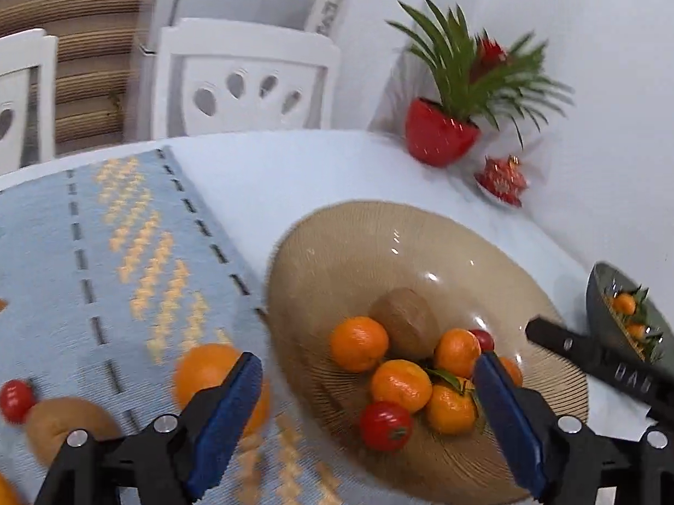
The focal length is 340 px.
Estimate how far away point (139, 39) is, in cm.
70.5
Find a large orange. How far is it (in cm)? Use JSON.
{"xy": [400, 382], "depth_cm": 21.9}
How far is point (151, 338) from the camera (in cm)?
20.2
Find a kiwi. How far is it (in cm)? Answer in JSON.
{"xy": [403, 313], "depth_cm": 25.0}
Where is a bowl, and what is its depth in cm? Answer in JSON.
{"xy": [349, 254], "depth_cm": 28.7}
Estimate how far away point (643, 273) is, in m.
0.524
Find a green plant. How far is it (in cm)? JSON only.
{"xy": [482, 79], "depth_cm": 51.0}
